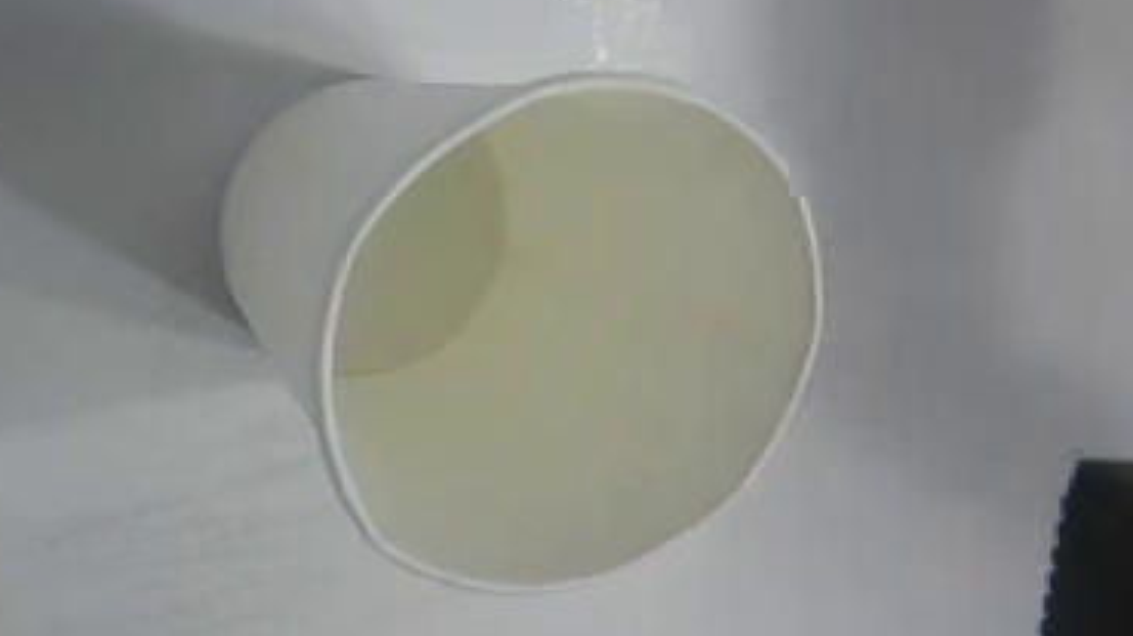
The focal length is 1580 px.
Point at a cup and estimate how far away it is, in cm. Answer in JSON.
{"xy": [532, 299], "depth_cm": 26.6}
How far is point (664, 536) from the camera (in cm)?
20.7
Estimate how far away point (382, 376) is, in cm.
26.8
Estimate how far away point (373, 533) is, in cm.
18.2
